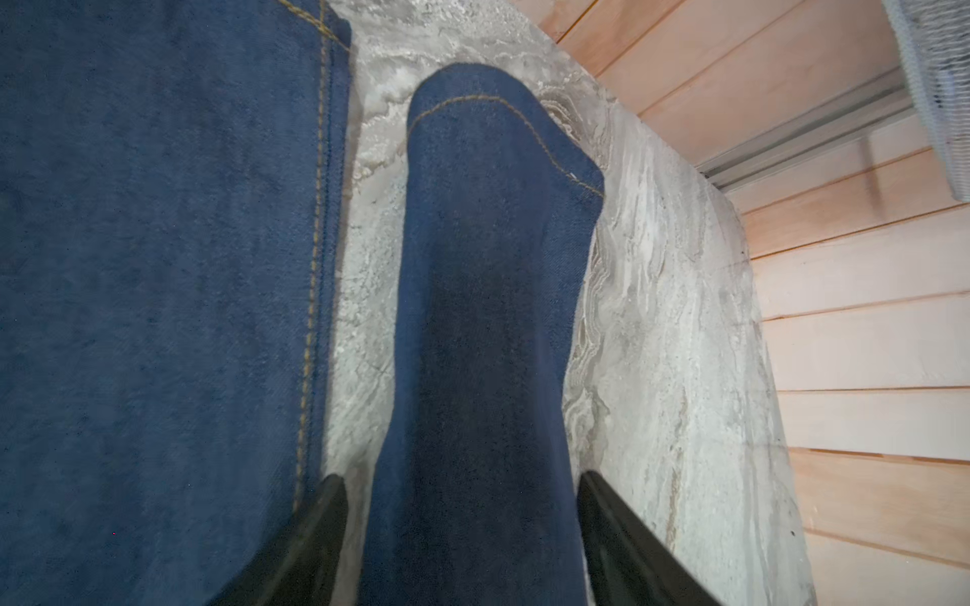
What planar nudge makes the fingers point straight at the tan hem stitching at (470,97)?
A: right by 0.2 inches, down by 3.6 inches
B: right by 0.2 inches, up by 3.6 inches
B
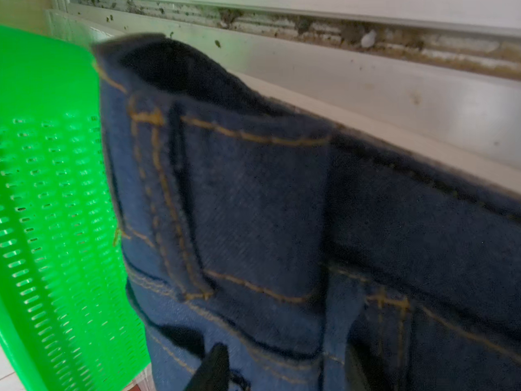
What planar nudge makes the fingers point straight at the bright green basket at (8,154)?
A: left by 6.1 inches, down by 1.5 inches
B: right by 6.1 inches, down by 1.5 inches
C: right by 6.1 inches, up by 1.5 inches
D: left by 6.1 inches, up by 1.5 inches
D
